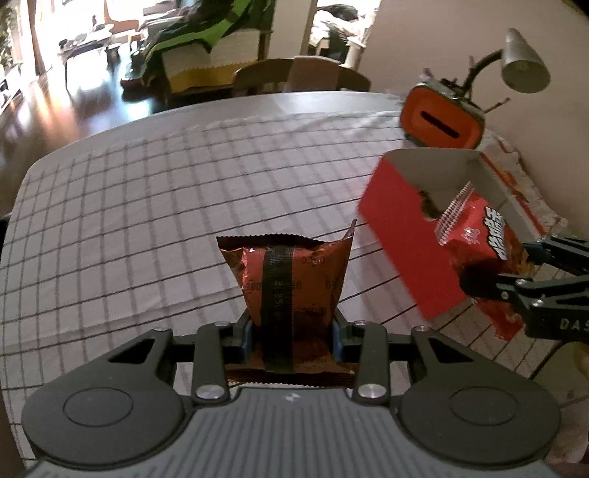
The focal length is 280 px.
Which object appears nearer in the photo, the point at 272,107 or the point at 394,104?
the point at 272,107

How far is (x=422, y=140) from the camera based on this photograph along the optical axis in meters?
0.558

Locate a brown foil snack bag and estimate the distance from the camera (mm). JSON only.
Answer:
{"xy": [291, 279], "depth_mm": 118}

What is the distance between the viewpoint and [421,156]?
38.0cm

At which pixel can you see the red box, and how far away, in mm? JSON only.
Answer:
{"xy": [405, 235], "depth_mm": 336}

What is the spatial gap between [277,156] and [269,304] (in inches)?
15.31

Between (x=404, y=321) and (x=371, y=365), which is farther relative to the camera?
(x=404, y=321)

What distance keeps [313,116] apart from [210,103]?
0.230 metres

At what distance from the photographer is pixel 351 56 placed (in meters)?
2.706

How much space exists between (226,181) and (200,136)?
13.3 centimetres

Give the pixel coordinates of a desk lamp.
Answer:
(523, 66)

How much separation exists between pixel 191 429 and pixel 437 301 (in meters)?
0.327

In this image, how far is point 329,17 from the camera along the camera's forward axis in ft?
8.659

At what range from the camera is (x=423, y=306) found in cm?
32.8

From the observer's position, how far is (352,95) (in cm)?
66.7

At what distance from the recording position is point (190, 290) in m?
0.305

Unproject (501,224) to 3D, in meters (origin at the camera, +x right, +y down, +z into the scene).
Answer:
(0.165, -0.016, 0.170)

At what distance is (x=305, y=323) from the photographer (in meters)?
0.116

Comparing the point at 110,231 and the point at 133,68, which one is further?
the point at 133,68

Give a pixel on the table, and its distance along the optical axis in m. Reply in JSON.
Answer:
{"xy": [147, 206], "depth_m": 0.360}

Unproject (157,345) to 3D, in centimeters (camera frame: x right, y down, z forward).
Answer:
(-4.3, 3.3, 7.7)
